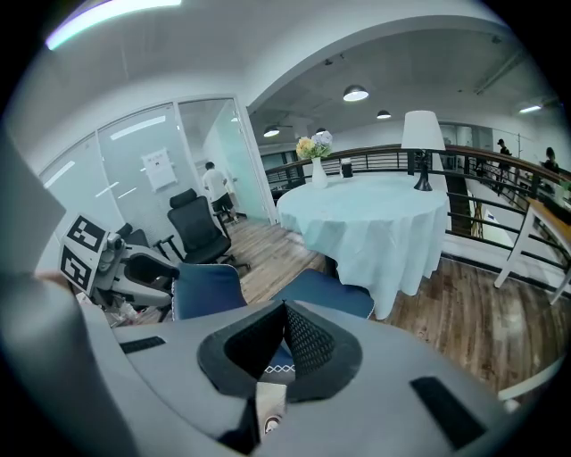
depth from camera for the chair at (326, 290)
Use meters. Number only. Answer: 0.570
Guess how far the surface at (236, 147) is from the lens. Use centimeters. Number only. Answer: 210.9
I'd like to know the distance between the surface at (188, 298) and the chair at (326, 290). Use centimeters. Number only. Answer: 54.1
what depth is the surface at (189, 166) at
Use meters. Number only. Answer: 1.426
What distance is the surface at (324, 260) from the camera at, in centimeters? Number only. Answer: 134.3
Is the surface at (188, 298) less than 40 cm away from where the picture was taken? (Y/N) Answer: Y
